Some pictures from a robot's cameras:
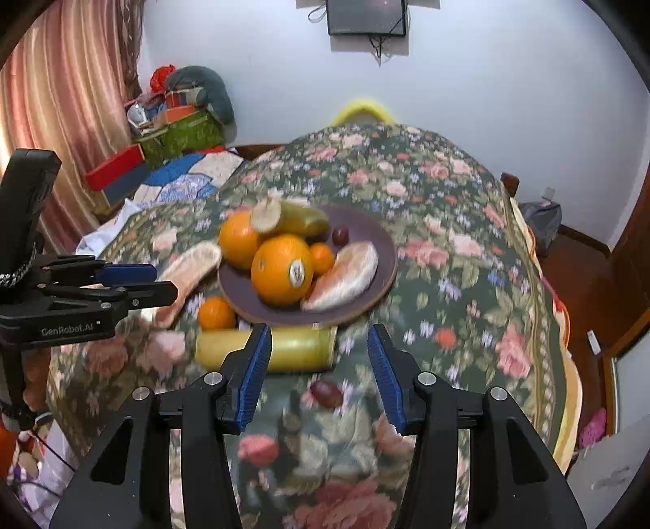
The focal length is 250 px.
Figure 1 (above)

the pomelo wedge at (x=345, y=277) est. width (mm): 39
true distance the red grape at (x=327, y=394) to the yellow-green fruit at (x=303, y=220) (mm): 161
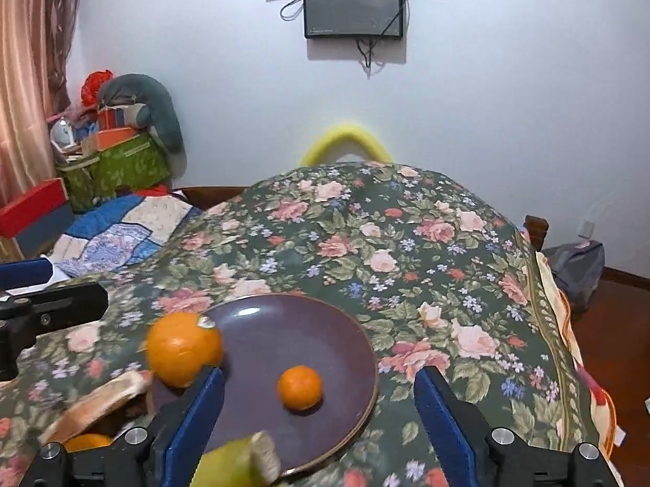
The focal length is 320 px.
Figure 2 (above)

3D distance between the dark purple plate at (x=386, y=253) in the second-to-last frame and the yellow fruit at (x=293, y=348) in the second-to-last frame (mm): 147
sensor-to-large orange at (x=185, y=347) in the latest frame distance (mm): 233
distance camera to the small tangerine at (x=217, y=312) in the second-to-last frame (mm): 205
